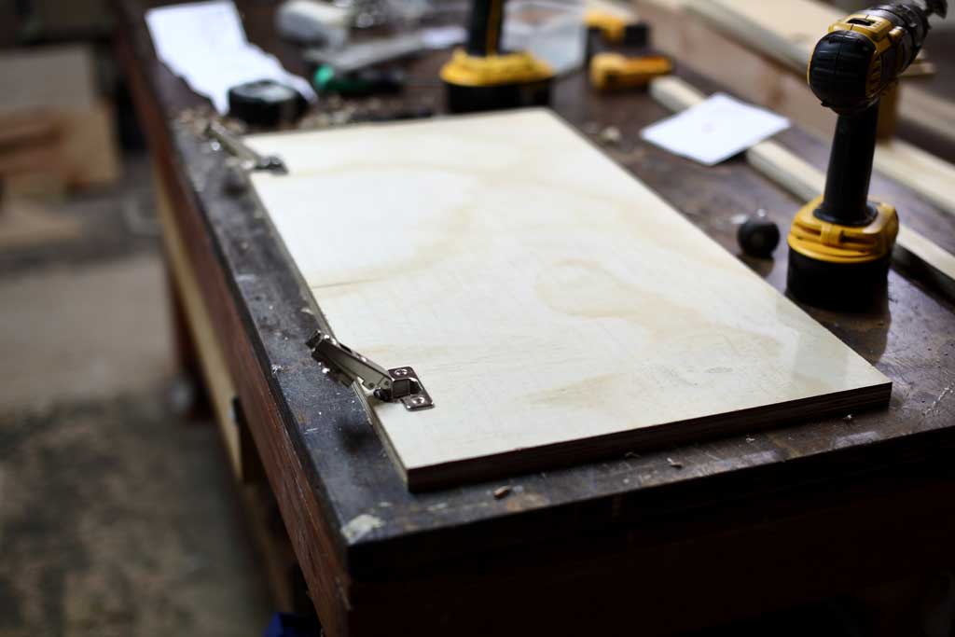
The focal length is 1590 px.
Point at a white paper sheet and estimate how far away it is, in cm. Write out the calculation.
Pixel: (715, 129)
Endpoints: (644, 138), (788, 119)
Apparent size = √((788 − 644)² + (138 − 119)²) = 145 px
Actual size ≈ 15.2 cm
Depth = focal length × actual size ÷ apparent size = 1590 × 15.2 ÷ 145 = 166.7 cm
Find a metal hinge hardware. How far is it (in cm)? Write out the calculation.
Pixel: (368, 373)
Endpoints: (306, 343), (434, 405)
Apparent size = √((434 − 306)² + (405 − 343)²) = 142 px
Actual size ≈ 10.2 cm
Depth = focal length × actual size ÷ apparent size = 1590 × 10.2 ÷ 142 = 114.2 cm
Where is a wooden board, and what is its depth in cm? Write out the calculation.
Pixel: (542, 296)
Endpoints: (255, 186), (885, 401)
Apparent size = √((885 − 255)² + (401 − 186)²) = 666 px
Actual size ≈ 53.1 cm
Depth = focal length × actual size ÷ apparent size = 1590 × 53.1 ÷ 666 = 126.8 cm
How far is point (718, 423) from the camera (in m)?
1.128
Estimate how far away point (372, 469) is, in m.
1.094
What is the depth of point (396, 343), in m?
1.202
